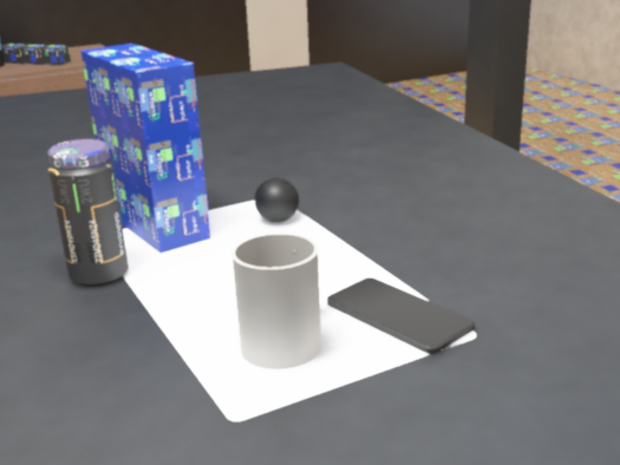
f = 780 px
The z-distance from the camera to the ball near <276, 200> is 966 mm.
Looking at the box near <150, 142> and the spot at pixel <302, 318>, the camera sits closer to the spot at pixel <302, 318>.
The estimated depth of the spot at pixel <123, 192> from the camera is 975 mm.
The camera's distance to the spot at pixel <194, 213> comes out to 935 mm.
